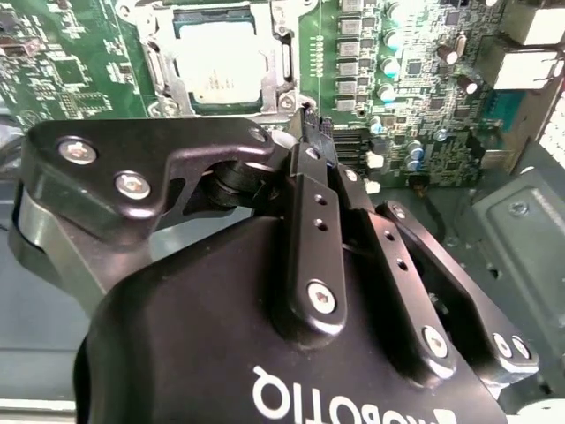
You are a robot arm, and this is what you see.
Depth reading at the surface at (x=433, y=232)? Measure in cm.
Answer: 21
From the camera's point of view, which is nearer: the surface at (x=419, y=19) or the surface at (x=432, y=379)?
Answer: surface at (x=432, y=379)
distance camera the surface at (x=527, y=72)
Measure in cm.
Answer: 16
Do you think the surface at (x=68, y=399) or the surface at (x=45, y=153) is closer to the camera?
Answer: surface at (x=45, y=153)
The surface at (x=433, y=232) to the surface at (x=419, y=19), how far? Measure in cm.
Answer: 12
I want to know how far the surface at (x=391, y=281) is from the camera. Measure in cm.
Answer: 9
